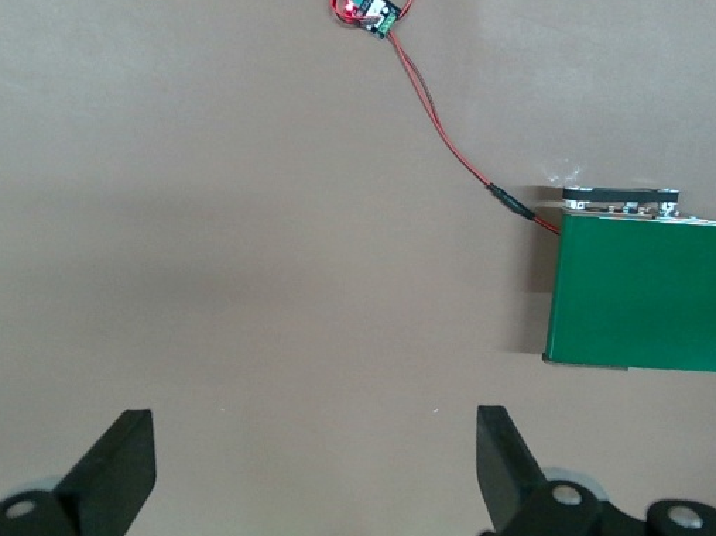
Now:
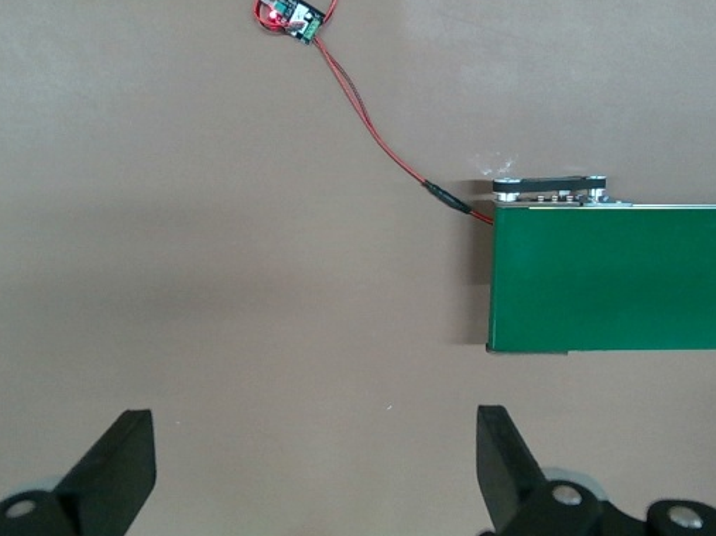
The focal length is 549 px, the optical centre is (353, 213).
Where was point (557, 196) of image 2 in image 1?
[627, 208]
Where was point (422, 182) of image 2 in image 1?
[487, 185]
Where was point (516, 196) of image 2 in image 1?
[585, 205]
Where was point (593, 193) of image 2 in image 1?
[664, 207]
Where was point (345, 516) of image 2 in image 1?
[382, 517]
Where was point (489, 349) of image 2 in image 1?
[546, 358]
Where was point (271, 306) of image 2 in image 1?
[325, 300]
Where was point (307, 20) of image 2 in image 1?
[383, 14]
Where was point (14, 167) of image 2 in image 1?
[83, 145]
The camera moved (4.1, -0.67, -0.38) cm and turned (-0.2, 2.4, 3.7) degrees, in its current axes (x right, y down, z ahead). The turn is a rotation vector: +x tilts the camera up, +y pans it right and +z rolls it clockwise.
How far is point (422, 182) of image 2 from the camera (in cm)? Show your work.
Same point in image 1: (487, 185)
Lens distortion: small
Corrected for the turn = (487, 185) rotated by (0.2, -2.4, -3.7) degrees = (461, 176)
Disparity in x = 461 − 422 = 39 px
Pixels from centre = 461 − 353 = 108 px
Depth = (focal length × move right − pixels from centre × move ahead) ÷ disparity = (549 × 4.1 − 108 × (-0.38)) ÷ 39 = (2250.9 − (-41.04)) ÷ 39 = 2291.94 ÷ 39 = 58.8 cm
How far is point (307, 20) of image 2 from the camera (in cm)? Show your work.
Same point in image 1: (383, 14)
Lens distortion: small
Corrected for the turn = (383, 14) rotated by (0.2, -2.4, -3.7) degrees = (347, 11)
Disparity in x = 347 − 307 = 40 px
Pixels from centre = 347 − 353 = -6 px
Depth = (focal length × move right − pixels from centre × move ahead) ÷ disparity = (549 × 4.1 − (-6) × (-0.38)) ÷ 40 = (2250.9 − 2.28) ÷ 40 = 2248.62 ÷ 40 = 56.2 cm
